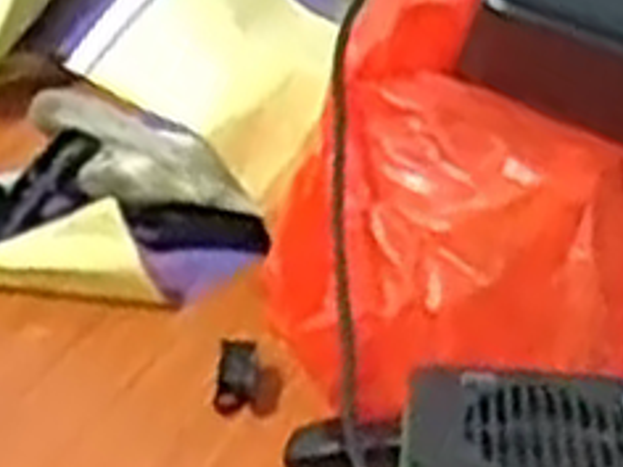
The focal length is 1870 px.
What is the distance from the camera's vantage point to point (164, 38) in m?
0.58

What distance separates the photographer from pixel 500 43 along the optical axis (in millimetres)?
554

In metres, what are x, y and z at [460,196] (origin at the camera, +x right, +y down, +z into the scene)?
(0.040, -0.010, 0.505)

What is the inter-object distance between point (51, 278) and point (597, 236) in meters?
0.17

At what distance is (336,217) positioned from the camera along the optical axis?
511 millimetres

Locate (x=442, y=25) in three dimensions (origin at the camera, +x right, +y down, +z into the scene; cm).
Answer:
(3.9, -6.3, 56.1)

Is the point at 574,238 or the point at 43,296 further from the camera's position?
the point at 43,296

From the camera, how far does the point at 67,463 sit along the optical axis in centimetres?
51.5

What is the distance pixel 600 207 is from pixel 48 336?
0.17m

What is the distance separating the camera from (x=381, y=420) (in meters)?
0.50

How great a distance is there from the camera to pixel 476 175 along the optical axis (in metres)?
0.51

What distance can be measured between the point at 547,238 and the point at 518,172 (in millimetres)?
20

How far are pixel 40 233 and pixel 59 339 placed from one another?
0.115 ft

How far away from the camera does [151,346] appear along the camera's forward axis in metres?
0.56

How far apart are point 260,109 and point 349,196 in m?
0.06

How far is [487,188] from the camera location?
50.3cm

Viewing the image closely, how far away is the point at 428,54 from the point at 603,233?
8.9 cm

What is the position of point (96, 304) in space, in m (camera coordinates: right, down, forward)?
(-0.065, 0.022, 0.577)

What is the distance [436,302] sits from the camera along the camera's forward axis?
492 millimetres

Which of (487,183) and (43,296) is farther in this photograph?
(43,296)
